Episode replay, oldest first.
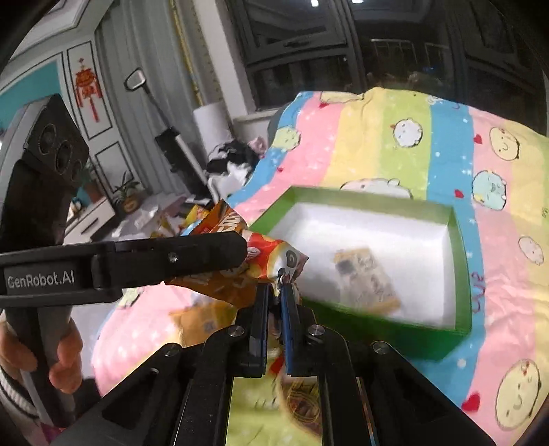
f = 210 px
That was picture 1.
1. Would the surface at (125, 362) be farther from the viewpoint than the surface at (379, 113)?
No
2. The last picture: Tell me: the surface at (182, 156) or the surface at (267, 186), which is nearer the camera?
The surface at (267, 186)
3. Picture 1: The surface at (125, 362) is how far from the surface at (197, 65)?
Approx. 1.390m
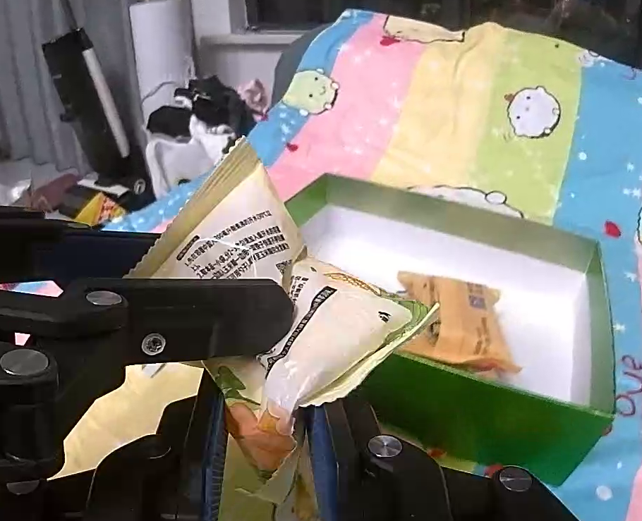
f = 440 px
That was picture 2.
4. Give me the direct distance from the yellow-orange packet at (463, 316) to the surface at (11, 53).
Approx. 2.107m
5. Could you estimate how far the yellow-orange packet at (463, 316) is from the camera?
Approx. 0.276m
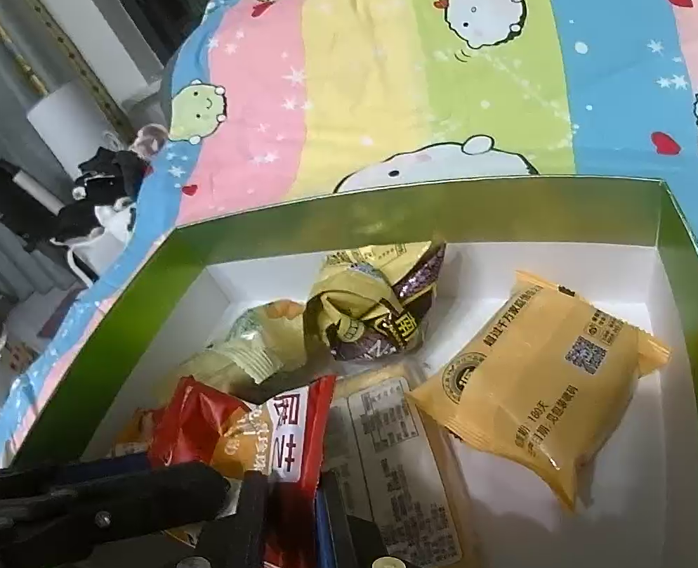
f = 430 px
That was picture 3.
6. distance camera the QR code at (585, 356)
Approx. 0.143m
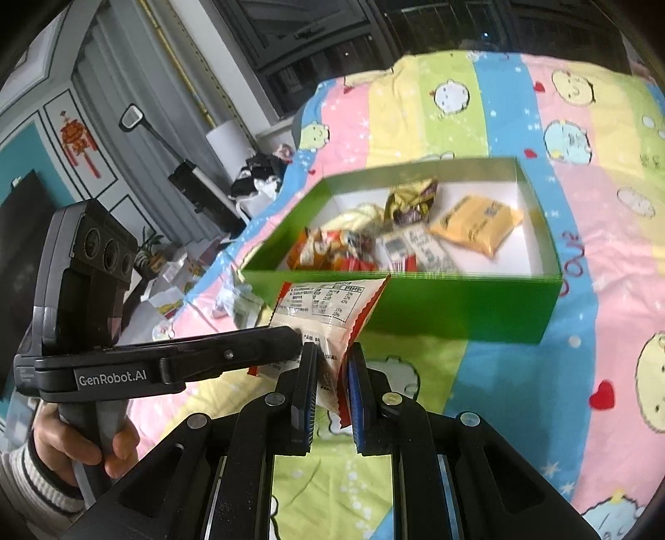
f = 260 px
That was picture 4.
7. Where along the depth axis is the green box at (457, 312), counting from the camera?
Approx. 0.156m
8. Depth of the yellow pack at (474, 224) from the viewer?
Approx. 0.218m
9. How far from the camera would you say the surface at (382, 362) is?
Approx. 0.201m
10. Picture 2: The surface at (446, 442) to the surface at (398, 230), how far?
Approx. 0.218m
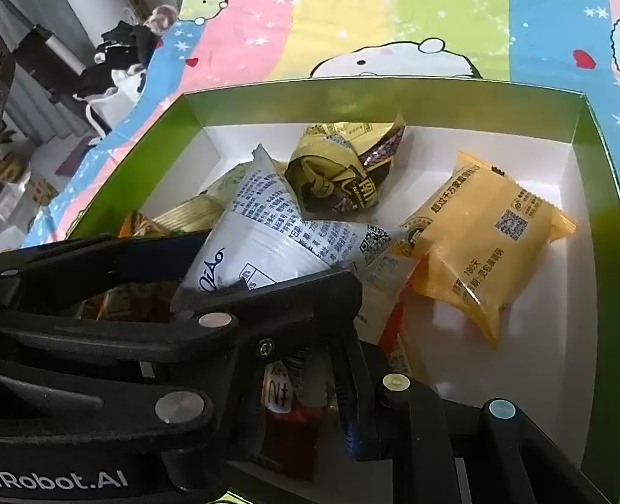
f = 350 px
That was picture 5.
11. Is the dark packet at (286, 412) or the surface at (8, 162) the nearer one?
The dark packet at (286, 412)
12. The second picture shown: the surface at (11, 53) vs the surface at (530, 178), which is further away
The surface at (11, 53)
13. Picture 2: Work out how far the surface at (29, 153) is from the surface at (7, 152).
Approx. 0.228m
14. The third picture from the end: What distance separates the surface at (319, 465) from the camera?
Approx. 0.106m
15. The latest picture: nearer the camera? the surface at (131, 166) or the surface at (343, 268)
The surface at (343, 268)
